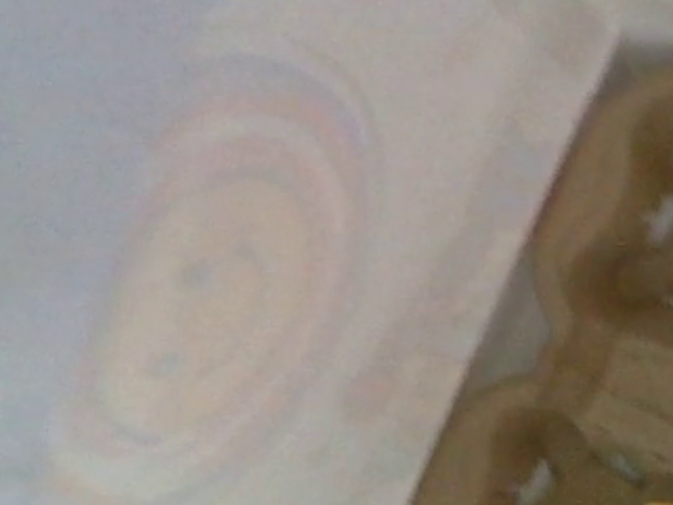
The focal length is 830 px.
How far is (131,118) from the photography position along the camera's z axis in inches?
6.04

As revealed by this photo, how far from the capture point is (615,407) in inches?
12.21

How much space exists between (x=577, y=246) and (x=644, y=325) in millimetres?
39

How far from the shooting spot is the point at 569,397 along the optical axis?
0.32 metres

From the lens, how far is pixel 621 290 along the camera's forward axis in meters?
0.31

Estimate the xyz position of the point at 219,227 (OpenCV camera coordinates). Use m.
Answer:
(-0.026, -0.006, 0.184)

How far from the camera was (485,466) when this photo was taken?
335mm

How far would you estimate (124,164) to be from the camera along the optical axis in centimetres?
15.6

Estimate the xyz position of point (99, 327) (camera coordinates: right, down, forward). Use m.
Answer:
(-0.047, 0.015, 0.164)

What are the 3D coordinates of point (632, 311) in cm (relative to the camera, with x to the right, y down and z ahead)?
(11.2, 2.2, 30.9)

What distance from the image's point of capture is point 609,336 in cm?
31.2

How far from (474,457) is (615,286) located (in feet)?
0.30

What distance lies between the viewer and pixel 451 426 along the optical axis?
34.5 cm

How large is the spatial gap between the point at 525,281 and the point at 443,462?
84mm

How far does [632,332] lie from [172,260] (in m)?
0.20

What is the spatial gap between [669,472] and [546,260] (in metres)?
0.09

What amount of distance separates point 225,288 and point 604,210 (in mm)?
178

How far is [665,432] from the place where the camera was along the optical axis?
0.985 feet
